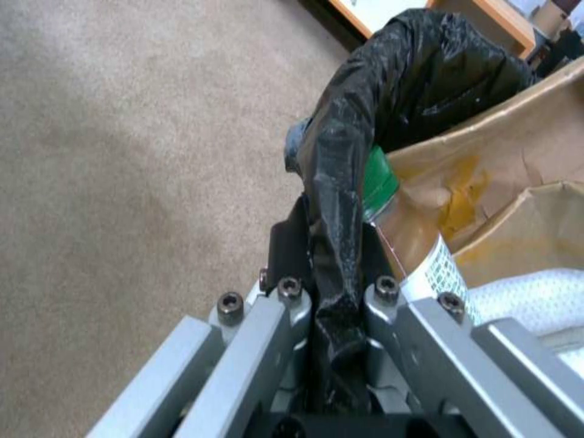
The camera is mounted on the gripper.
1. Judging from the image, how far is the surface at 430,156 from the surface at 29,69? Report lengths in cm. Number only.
76.2
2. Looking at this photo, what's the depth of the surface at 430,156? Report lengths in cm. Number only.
14.3
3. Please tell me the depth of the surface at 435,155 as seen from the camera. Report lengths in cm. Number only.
14.3
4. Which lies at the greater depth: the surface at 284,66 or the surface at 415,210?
surface at 284,66
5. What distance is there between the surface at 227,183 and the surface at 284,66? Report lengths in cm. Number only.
48.5
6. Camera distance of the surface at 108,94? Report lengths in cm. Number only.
64.1
